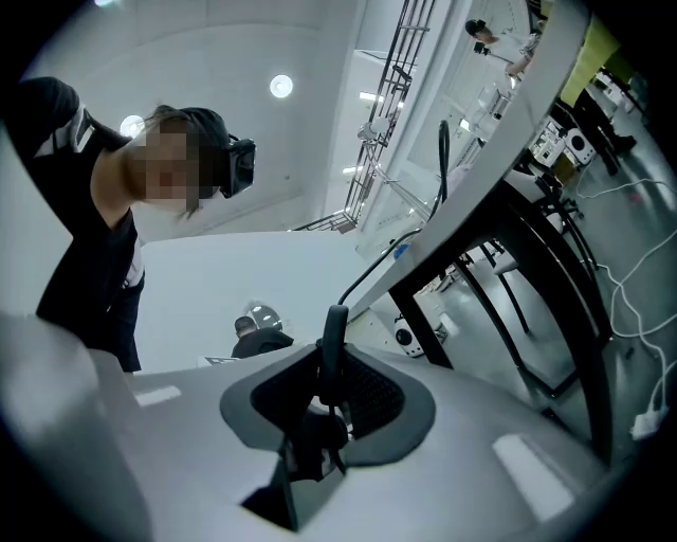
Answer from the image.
**What's the 3D distance the surface at (309, 297) to the surface at (296, 133), in centimetres? Roughly is fine. Digits only.**
502

**what depth is the surface at (287, 271) at
(Unit: centimetres) Roughly is fine. Digits only.**
214

**Report the depth value at the surface at (350, 228). (Unit: centimetres) Roughly is fine. Digits only.**
516

**Which would the camera see as farther away: the surface at (309, 297) or the surface at (282, 168)?**
surface at (282, 168)

**Give me the range from the camera to the surface at (284, 219). (Unit: centimetres) Roughly is fine. Digits only.**
684

